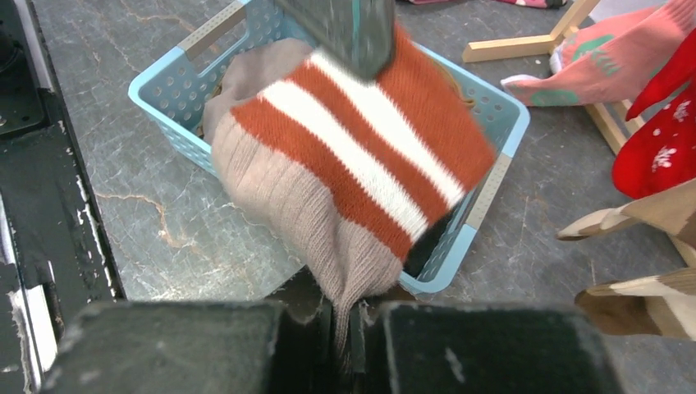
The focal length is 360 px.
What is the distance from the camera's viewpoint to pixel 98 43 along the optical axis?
40.3 cm

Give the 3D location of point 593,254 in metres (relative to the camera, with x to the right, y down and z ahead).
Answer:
(0.258, 0.059, 0.367)

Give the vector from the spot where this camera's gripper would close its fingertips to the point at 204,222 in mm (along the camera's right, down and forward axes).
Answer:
(-131, 6, 182)

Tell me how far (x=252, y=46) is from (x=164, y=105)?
4.76 inches

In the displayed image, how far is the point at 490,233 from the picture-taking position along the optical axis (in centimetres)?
36.3

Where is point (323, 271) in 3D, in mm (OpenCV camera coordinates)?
(-5, 18, 87)

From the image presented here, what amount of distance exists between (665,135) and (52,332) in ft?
1.596

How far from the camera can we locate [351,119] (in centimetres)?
10.5

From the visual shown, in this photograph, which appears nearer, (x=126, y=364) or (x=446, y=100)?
(x=126, y=364)

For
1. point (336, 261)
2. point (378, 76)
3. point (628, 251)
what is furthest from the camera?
point (628, 251)

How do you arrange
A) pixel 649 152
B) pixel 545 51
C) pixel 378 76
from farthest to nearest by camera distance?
pixel 545 51
pixel 649 152
pixel 378 76

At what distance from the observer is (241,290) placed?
0.310m

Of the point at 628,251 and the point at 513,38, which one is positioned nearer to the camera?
the point at 628,251

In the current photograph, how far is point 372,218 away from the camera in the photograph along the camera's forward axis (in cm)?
9.7

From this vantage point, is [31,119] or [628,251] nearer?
[31,119]

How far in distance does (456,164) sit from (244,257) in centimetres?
25.7

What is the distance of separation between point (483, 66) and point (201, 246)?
1.333ft

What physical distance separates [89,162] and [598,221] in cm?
43.5

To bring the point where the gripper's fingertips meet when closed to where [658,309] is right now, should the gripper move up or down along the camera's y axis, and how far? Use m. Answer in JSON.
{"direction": "down", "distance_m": 0.054}

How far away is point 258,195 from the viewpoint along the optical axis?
3.77 inches

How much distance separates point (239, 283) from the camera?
0.312 metres

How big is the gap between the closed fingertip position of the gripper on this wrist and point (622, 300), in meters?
0.204

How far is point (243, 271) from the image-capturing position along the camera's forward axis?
31.7cm

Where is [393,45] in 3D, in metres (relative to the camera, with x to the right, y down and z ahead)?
(0.014, -0.046, 0.108)

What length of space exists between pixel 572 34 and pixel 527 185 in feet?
0.680

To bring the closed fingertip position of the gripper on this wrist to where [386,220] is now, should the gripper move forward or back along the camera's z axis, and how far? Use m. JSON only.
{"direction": "back", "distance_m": 0.051}

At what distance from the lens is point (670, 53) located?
0.314 meters
